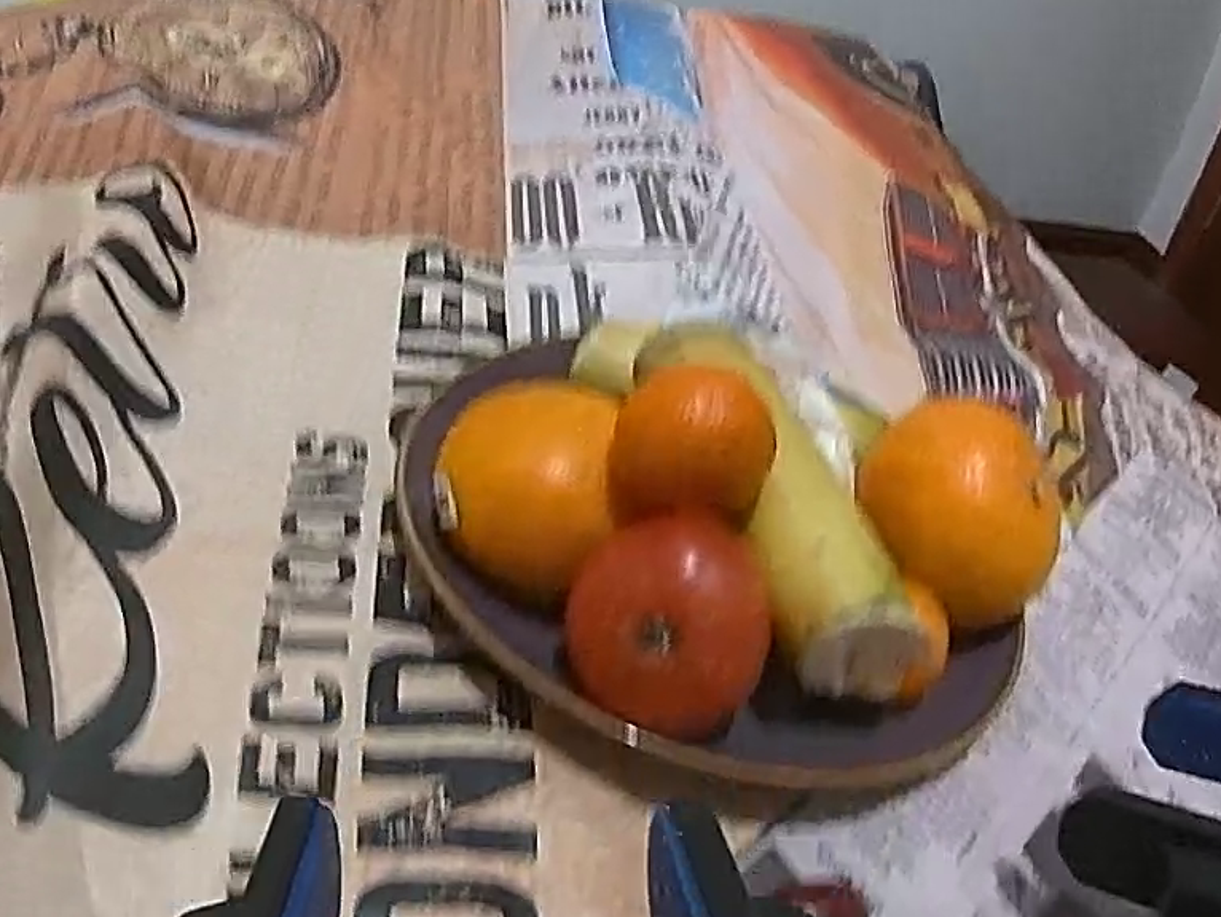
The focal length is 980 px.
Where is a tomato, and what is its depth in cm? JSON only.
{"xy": [670, 608], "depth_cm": 20.5}
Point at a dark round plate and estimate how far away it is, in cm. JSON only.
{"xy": [785, 739], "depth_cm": 23.5}
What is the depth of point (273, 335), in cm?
34.3
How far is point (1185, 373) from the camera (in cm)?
162.0
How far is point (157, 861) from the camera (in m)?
0.206
